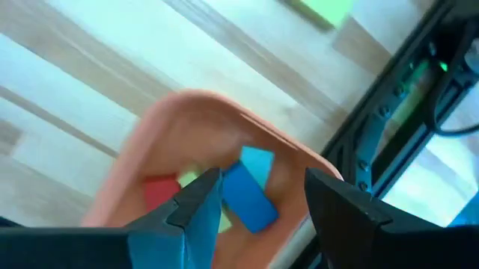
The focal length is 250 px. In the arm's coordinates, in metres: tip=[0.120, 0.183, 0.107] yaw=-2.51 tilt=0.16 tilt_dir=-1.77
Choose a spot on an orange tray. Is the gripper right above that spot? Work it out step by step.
Orange tray: at (156, 142)
Spot straight below the gripper: (239, 125)
Gap right in the image: about -0.074 m
Gap up in the image: about -0.013 m
Image right, in the arm's axes = (cos(yaw), sin(yaw)) = (cos(-2.51), sin(-2.51)) = (-0.807, -0.590)
Image up, in the arm's axes = (-sin(yaw), cos(yaw)) = (0.590, -0.807)
Move = gap right * image right + gap up * image up = -0.074 * (-0.807, -0.590) + (-0.013) * (0.590, -0.807) = (0.052, 0.054) m
New position = tip + move = (0.120, 0.183) + (0.052, 0.054) = (0.172, 0.237) m
Length of the move = sqrt(0.052^2 + 0.054^2) = 0.075 m
Lined up (within 0.02 m)? 0.075 >= 0.02, so no
